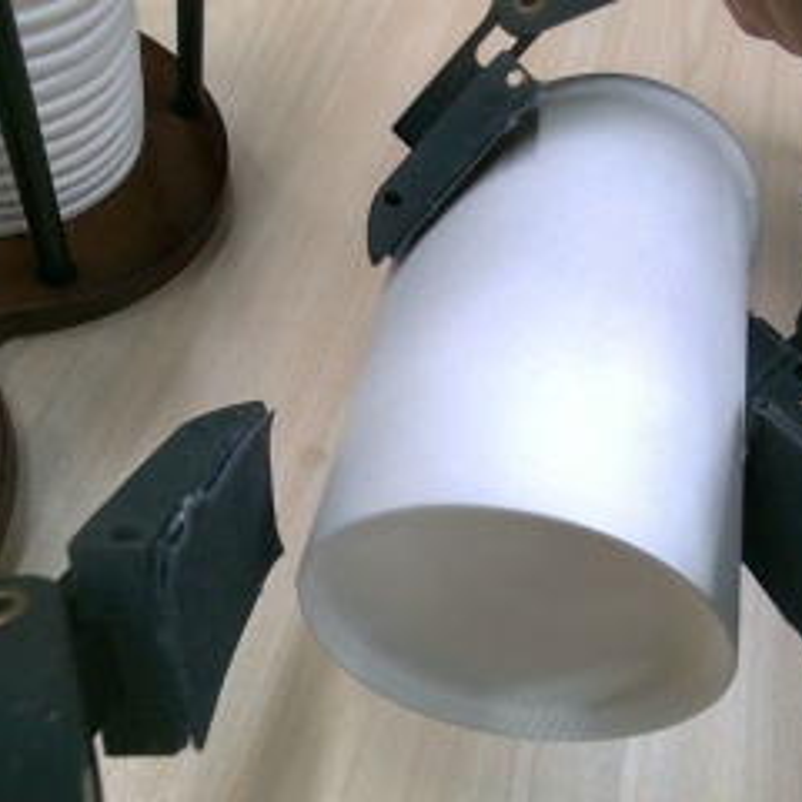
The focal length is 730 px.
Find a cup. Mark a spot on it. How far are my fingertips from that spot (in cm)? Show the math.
Where the fingertips would meet: pixel (501, 450), depth ≈ 11.4 cm
Cup: pixel (549, 416), depth ≈ 8.0 cm
Forward = object depth - fingertip depth = 8.0 - 11.4 = -3.4 cm
Right of the fingertips ≈ 0.3 cm
Down from the fingertips ≈ -0.6 cm
Straight-line distance = √(forward² + right² + down²) = √((-3.4)² + 0.3² + (-0.6)²) = 3.5 cm
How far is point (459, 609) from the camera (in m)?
0.087
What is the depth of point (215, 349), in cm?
18.0
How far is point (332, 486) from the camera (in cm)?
8.9
